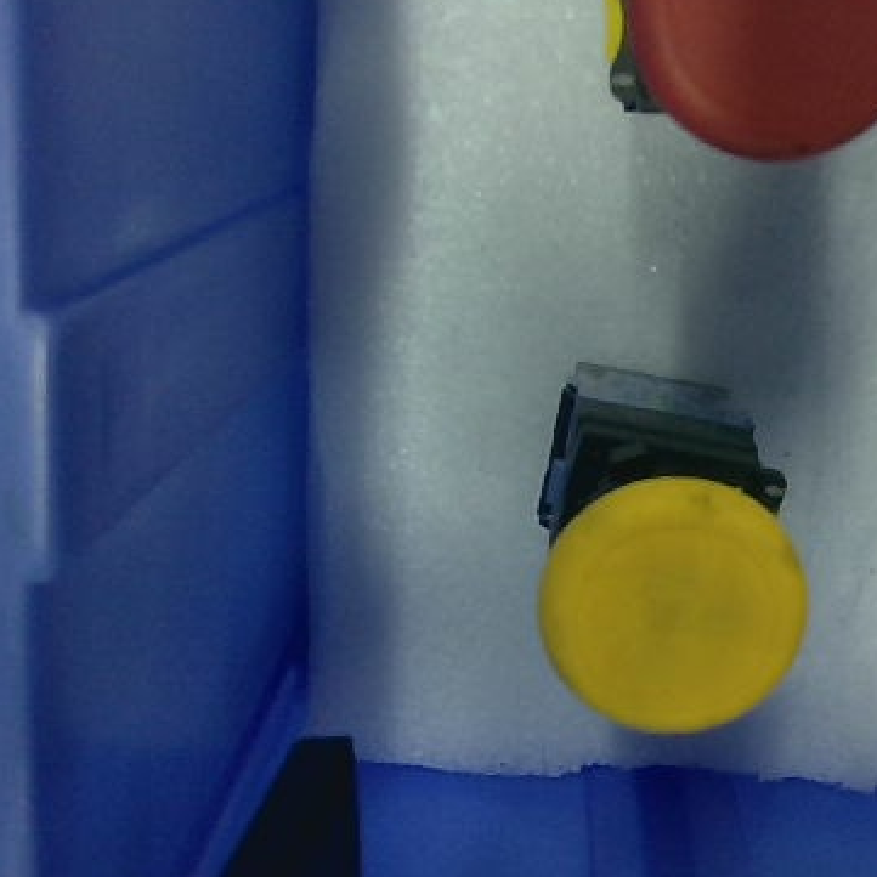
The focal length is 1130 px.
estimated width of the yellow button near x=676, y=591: 37 millimetres
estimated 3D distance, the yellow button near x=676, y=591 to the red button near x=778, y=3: 78 millimetres
